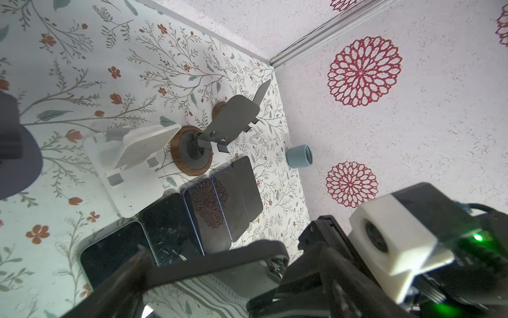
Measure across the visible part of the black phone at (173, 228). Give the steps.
Real span ~ 6.9 cm
Edge pixels: (148, 238), (191, 222)
Span in the image = sqrt((191 - 148)**2 + (238 - 222)**2) = 46 px
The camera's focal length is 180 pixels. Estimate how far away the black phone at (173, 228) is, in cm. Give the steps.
Distance = focal length * real span / span in the image = 180 * 6.9 / 46 = 27.0 cm
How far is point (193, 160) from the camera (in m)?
0.337
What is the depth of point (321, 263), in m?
0.092
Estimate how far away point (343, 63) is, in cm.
63.7
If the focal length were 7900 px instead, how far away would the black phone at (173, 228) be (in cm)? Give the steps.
Distance = focal length * real span / span in the image = 7900 * 6.9 / 46 = 1185.0 cm
